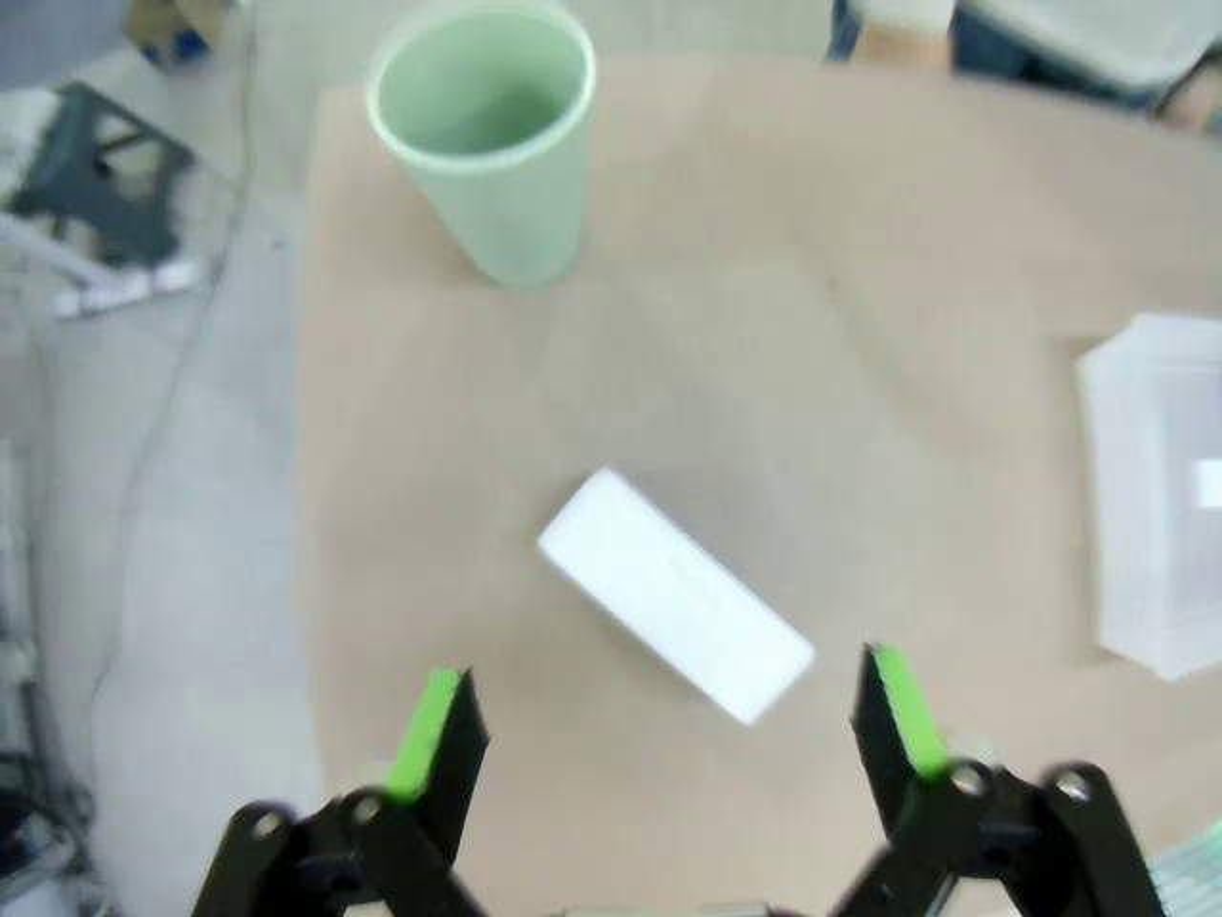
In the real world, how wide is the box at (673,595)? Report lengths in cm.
5.0 cm

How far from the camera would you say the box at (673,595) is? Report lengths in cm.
30.6 cm

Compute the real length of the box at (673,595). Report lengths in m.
0.134 m

